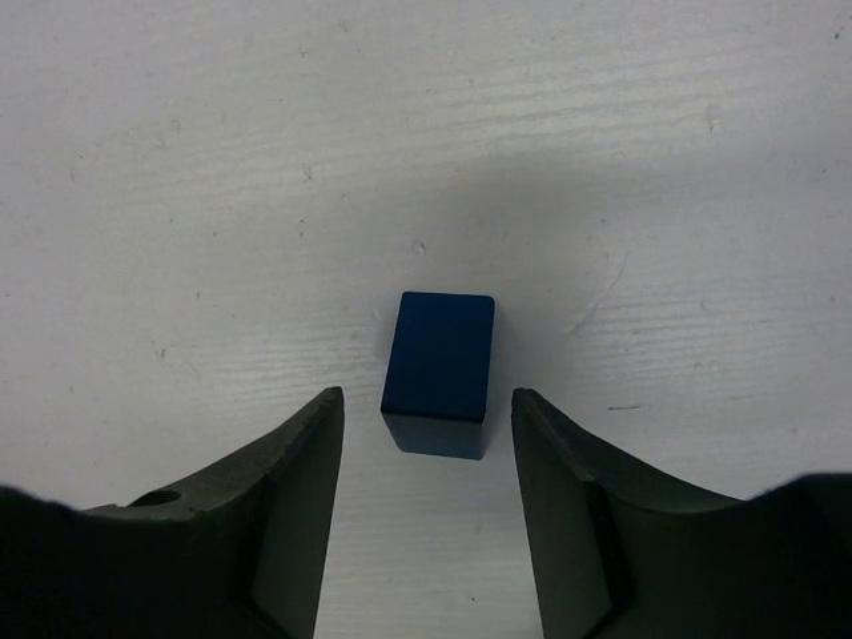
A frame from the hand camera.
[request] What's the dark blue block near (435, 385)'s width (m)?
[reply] roughly 0.029 m
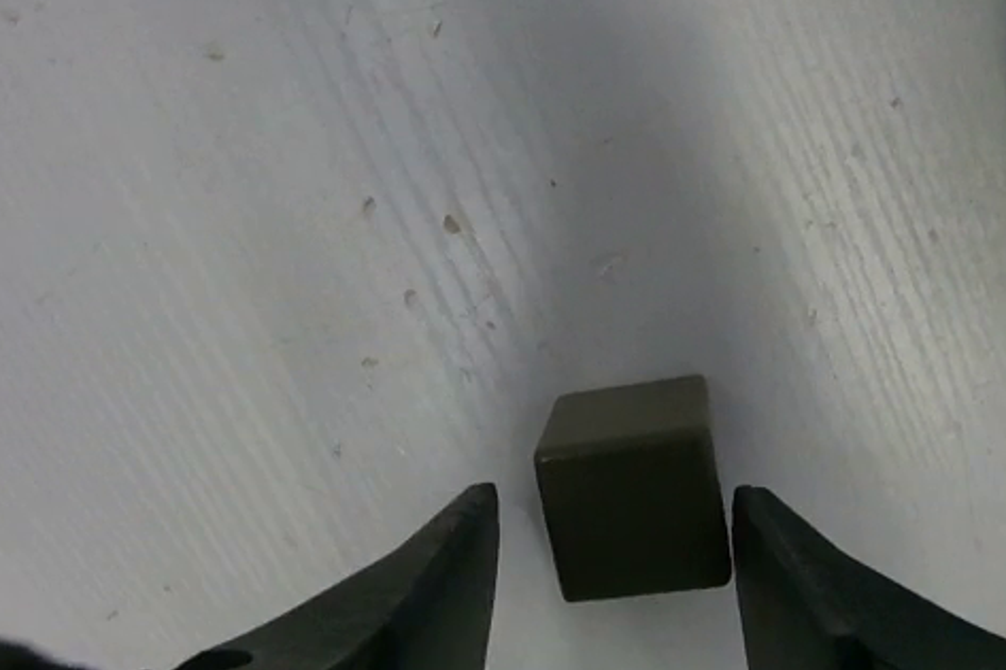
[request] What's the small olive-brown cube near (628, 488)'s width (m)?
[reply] roughly 0.028 m
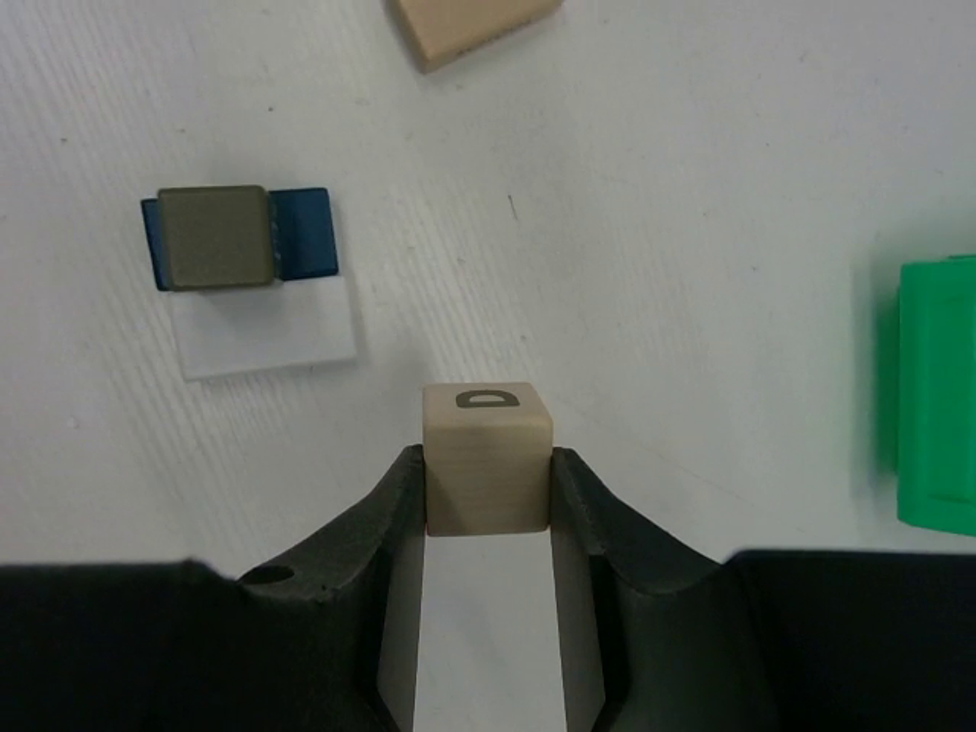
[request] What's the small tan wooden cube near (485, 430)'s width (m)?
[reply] roughly 0.027 m
